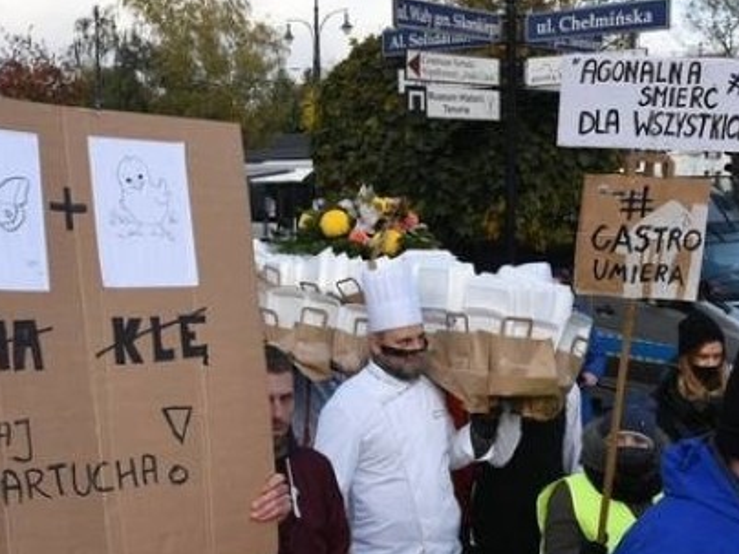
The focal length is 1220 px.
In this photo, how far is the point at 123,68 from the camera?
171 feet

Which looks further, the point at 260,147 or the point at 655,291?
the point at 260,147

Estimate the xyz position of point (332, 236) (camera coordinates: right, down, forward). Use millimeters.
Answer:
(-183, -197, 5962)

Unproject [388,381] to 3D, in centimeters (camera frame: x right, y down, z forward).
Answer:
(7, 36, 420)

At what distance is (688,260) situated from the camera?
4.61 m

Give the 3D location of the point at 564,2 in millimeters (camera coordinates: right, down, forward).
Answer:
(4672, -6575, 29156)

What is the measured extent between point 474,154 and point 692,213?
546 cm

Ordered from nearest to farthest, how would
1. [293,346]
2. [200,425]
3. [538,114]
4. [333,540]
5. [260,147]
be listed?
[200,425], [333,540], [293,346], [538,114], [260,147]

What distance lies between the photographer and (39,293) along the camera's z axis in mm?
2456

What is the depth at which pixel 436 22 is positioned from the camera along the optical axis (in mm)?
8898

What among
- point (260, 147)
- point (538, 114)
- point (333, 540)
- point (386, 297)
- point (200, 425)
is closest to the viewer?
point (200, 425)

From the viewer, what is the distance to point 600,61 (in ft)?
17.3

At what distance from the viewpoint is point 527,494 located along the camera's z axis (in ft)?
16.1

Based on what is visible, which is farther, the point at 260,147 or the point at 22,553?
the point at 260,147

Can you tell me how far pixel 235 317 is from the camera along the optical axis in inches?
107

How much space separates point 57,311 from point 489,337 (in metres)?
2.39

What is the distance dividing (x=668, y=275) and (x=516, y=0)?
5.42 m

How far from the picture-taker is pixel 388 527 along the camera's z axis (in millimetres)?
4060

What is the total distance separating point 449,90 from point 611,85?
3675 millimetres

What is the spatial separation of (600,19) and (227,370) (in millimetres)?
6354

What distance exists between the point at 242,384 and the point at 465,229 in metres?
7.58

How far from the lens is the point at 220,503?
2.62 m

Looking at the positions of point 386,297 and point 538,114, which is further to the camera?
point 538,114
